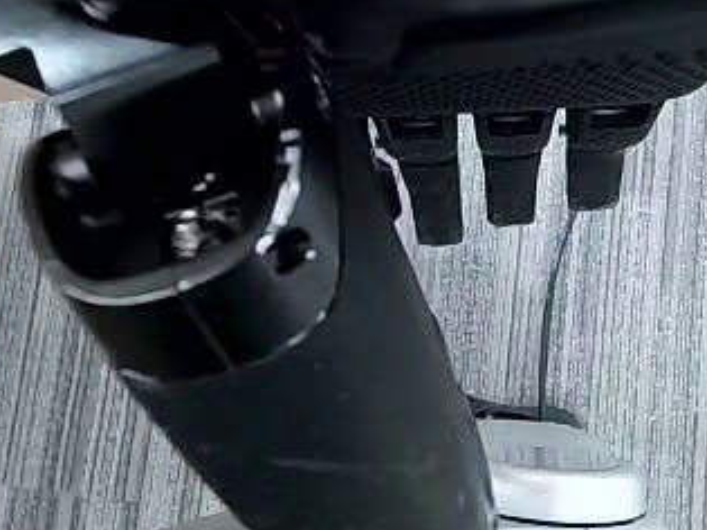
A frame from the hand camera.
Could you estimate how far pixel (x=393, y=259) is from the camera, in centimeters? About 7.2 cm
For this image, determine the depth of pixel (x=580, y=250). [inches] About 22.7 in
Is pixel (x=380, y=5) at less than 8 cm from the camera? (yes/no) Yes
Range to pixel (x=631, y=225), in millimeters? About 570 mm
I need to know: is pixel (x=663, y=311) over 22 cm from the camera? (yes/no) Yes
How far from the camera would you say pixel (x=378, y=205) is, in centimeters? About 7.0 cm
